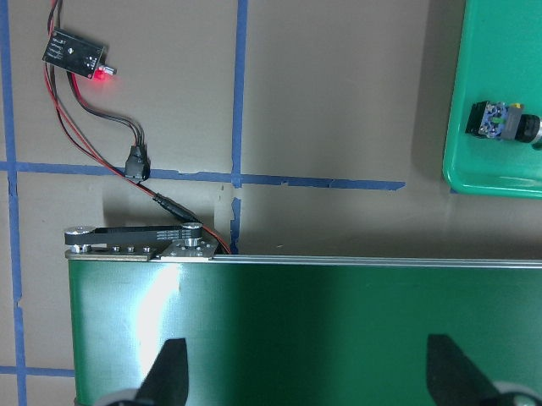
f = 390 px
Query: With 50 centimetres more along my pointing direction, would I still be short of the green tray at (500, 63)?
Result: no
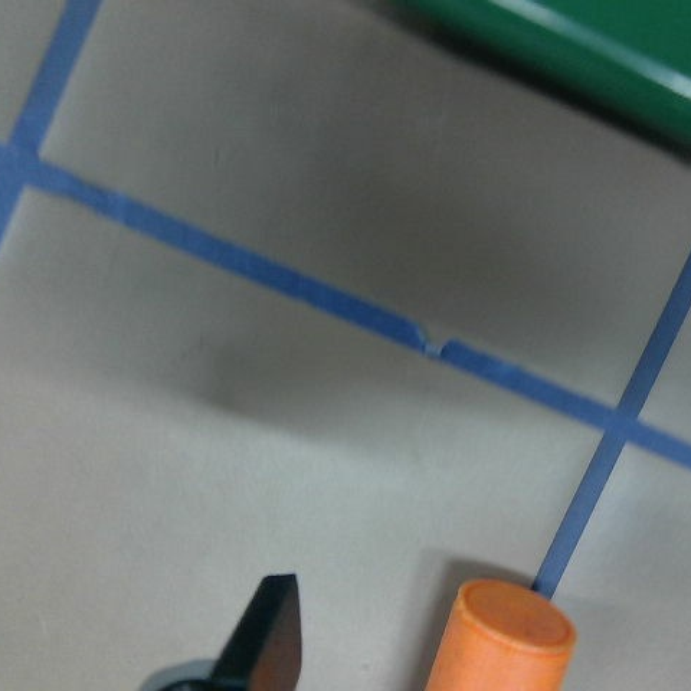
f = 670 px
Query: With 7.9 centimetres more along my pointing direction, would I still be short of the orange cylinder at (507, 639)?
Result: no
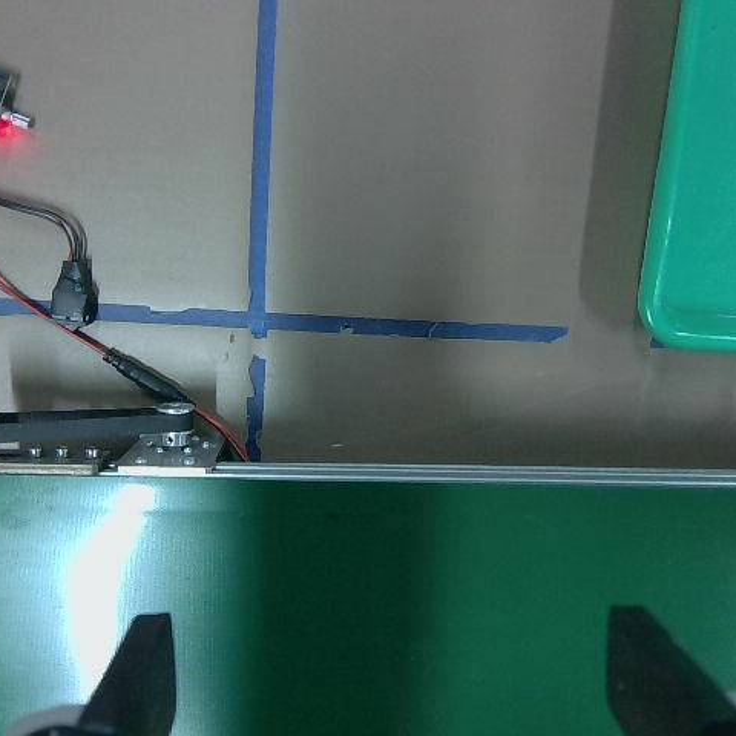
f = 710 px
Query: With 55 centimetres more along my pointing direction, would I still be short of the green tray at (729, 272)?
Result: no
